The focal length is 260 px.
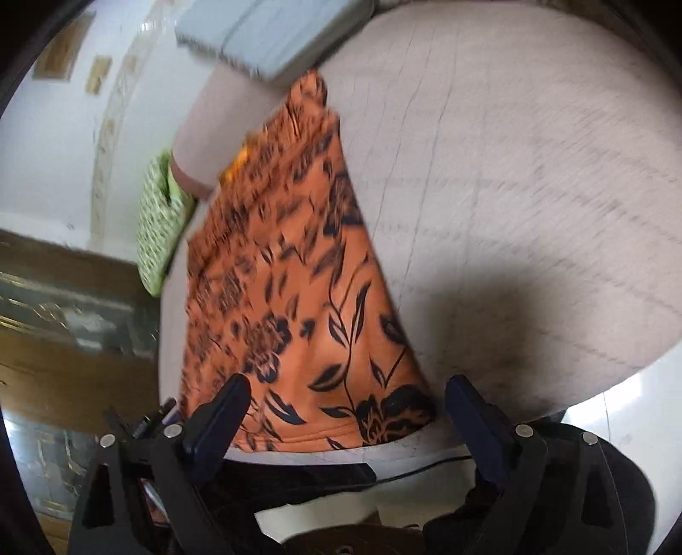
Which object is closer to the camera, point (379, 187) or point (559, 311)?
point (559, 311)

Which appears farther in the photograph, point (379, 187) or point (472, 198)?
point (379, 187)

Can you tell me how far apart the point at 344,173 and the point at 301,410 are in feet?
0.636

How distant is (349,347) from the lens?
16.3 cm

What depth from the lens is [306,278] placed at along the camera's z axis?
0.647ft

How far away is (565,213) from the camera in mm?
85

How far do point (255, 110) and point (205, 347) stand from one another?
0.581 meters

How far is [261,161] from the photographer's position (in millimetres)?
370

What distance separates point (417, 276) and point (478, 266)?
0.035 metres

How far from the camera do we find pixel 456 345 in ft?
0.389

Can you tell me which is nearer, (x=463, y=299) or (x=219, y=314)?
(x=463, y=299)

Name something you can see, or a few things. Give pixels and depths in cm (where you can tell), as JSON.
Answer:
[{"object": "cushion", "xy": [511, 192], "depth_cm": 10.7}, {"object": "wooden cabinet", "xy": [64, 320]}]

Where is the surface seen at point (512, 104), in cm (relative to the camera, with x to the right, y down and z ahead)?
(10.5, -12.3, 10.7)

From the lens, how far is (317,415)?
0.172 meters

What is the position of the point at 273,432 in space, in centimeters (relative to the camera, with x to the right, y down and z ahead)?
(-6.3, 11.6, 20.4)

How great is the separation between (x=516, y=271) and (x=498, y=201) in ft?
0.126

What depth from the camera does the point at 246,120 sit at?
54.1 centimetres

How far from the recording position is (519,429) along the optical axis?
6.4 centimetres
